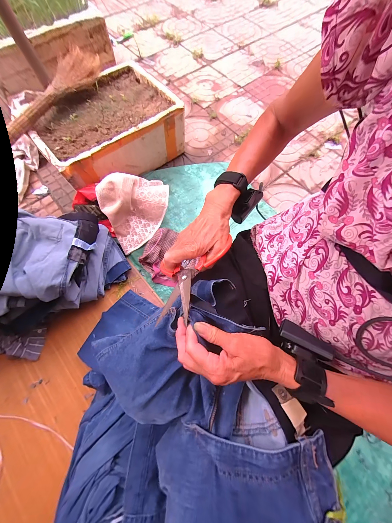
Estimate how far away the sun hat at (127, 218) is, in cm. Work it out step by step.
Edges: (127, 174), (127, 255)
True size ≈ 30.8 cm
Apparent size = 255 − 174 = 81 px
Focal length ≈ 190 px
Depth = focal length × true size / apparent size = 190 × 30.8 / 81 = 72.2 cm
